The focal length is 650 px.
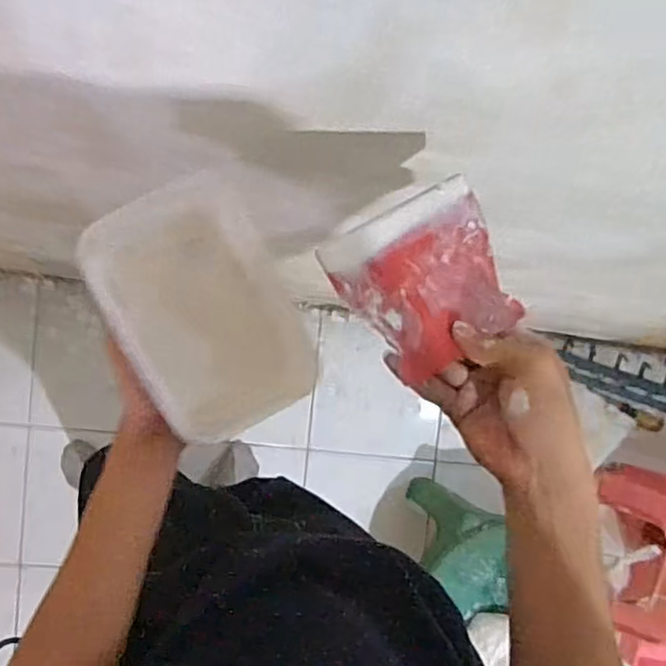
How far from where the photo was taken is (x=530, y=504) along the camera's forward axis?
1.387 ft

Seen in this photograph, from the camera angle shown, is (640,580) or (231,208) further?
(640,580)

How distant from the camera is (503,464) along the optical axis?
434mm

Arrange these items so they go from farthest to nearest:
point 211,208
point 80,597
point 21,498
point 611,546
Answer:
1. point 611,546
2. point 21,498
3. point 211,208
4. point 80,597

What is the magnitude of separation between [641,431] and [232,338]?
1.416m

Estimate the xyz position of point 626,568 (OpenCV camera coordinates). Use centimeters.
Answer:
(63.7, 52.4, 143.4)

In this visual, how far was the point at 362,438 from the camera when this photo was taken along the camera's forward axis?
1.471 m

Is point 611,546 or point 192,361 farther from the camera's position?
point 611,546

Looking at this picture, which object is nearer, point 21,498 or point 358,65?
point 358,65

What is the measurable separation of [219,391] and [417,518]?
1070mm

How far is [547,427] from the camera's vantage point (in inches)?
16.70

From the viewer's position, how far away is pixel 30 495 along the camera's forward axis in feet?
4.306

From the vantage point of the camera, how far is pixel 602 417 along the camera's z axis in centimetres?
161.9

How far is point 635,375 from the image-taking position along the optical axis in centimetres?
164.1

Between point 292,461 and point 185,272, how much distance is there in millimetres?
993

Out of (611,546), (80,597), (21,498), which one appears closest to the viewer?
(80,597)

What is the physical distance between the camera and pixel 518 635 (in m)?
0.418

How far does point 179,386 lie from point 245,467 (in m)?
0.926

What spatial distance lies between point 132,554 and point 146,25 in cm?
34.5

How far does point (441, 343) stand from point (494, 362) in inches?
1.49

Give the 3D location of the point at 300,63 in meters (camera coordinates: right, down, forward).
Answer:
(-0.024, -0.160, 0.443)

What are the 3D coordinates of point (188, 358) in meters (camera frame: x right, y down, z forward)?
(-0.111, 0.022, 0.492)

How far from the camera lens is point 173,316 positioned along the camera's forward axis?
48.9cm
